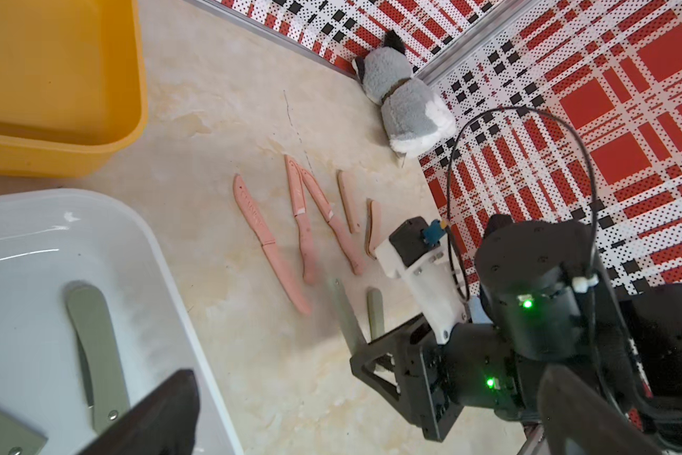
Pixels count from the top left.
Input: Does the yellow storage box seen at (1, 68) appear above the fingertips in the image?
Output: yes
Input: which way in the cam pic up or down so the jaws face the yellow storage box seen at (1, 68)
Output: up
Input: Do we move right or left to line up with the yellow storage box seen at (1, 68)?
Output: left
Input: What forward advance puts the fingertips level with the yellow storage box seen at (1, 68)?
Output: 24.1 cm
